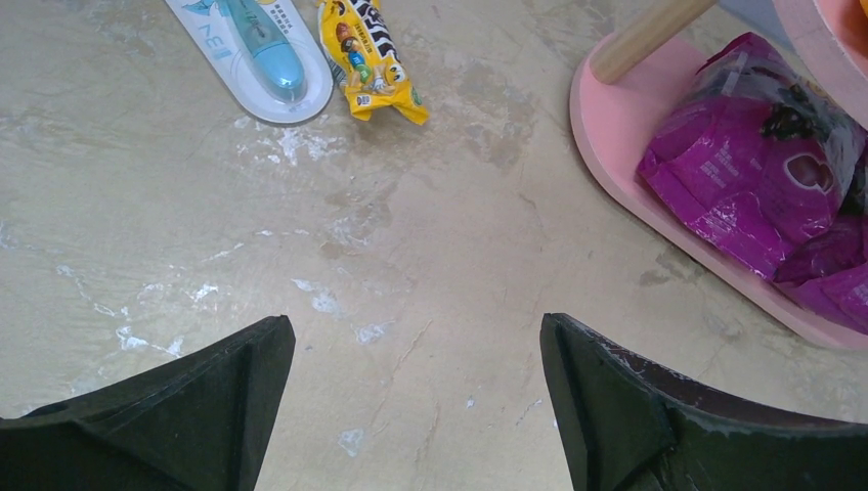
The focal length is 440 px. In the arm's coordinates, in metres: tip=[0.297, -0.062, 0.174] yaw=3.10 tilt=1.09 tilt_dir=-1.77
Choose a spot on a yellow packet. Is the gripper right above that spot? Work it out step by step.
Yellow packet: at (369, 74)
Spot straight below the gripper: (355, 339)
Error right in the image ≈ -0.005 m (as if seen from straight overhead; perspective puts the point's pixel right of the landing spot)
Error up in the image ≈ 0.179 m
Image right, in the arm's axes = (cos(yaw), sin(yaw)) = (cos(3.10), sin(3.10)) = (-0.999, 0.042)
Image up, in the arm's axes = (-sin(yaw), cos(yaw)) = (-0.042, -0.999)
Move = error right × image right + error up × image up = -0.005 × (-0.999, 0.042) + 0.179 × (-0.042, -0.999) = (-0.003, -0.179) m
New position = tip + move = (0.297, -0.062) + (-0.003, -0.179) = (0.294, -0.241) m
Distance to move = √((-0.003)² + (-0.179)²) = 0.179 m
Lined up (within 0.02 m)? 0.179 ≥ 0.02, so no
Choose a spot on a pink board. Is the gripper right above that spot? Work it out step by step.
Pink board: at (619, 112)
Spot straight below the gripper: (355, 339)
Error right in the image ≈ 0.203 m
Error up in the image ≈ 0.188 m
Image right, in the arm's axes = (cos(yaw), sin(yaw)) = (cos(3.10), sin(3.10)) = (-0.999, 0.042)
Image up, in the arm's axes = (-sin(yaw), cos(yaw)) = (-0.042, -0.999)
Move = error right × image right + error up × image up = 0.203 × (-0.999, 0.042) + 0.188 × (-0.042, -0.999) = (-0.211, -0.179) m
New position = tip + move = (0.297, -0.062) + (-0.211, -0.179) = (0.086, -0.241) m
Distance to move = √((-0.211)² + (-0.179)²) = 0.277 m
Lined up (within 0.02 m)? 0.277 ≥ 0.02, so no
